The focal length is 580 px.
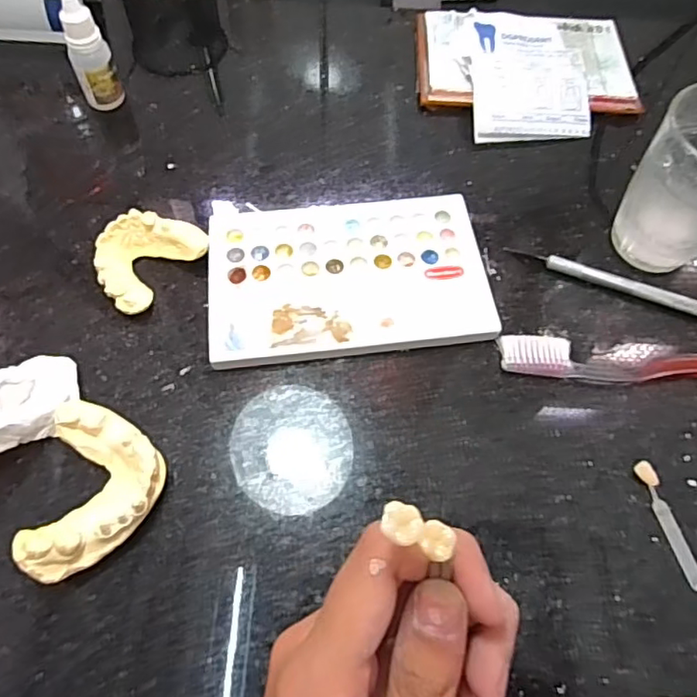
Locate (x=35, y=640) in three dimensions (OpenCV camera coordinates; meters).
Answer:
(-0.131, 0.119, 0.256)

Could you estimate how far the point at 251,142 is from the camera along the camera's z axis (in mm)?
372

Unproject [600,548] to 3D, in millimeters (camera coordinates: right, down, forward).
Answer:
(115, 89, 279)

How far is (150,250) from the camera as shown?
33.0cm

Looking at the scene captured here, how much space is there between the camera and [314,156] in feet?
1.210

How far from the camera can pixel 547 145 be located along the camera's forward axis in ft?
1.262

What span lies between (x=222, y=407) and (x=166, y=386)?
3.2cm

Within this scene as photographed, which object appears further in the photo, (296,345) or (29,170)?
(29,170)

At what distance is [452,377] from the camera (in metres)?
0.310

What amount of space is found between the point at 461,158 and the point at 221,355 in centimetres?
20.4

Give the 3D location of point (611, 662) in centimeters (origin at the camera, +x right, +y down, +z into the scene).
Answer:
(11.0, 12.9, 26.1)

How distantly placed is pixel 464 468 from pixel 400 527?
0.150m

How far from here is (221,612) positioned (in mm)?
264

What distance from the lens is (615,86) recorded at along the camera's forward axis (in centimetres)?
38.9

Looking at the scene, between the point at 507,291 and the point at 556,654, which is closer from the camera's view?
the point at 556,654

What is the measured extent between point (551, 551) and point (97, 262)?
0.272 m

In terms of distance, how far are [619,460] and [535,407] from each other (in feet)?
0.152

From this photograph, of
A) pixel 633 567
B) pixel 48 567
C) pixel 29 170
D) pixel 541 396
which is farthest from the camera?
pixel 29 170

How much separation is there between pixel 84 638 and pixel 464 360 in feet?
0.706

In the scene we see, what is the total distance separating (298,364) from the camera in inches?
12.23

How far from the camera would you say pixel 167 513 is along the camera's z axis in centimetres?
27.9

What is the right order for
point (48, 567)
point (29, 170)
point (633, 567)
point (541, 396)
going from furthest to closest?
point (29, 170), point (541, 396), point (633, 567), point (48, 567)

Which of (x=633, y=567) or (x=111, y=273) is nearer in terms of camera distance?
(x=633, y=567)
